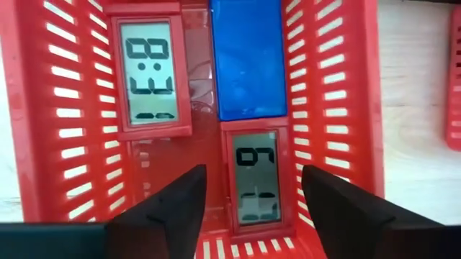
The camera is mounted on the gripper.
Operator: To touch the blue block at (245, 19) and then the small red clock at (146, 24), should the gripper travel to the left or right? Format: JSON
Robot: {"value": "left"}
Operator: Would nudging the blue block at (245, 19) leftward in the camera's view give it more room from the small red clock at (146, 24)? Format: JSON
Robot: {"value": "no"}
